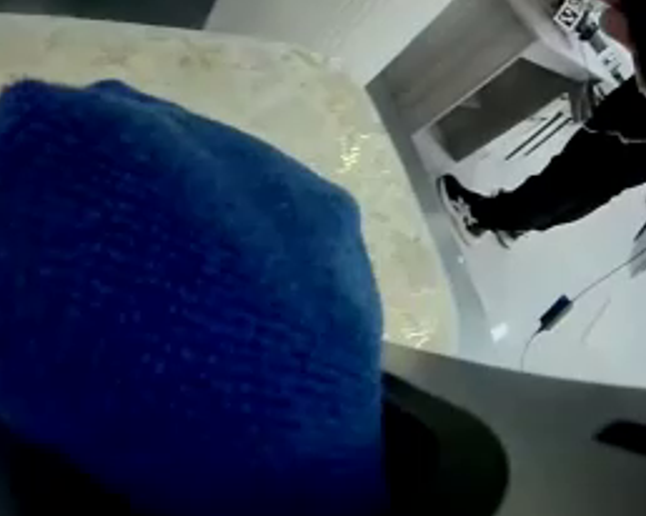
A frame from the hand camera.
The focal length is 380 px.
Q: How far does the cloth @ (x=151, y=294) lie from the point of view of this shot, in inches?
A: 2.1 in from the camera.
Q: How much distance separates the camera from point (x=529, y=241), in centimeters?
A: Around 178.1 cm.
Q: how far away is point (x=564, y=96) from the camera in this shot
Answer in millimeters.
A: Approximately 1263 mm.
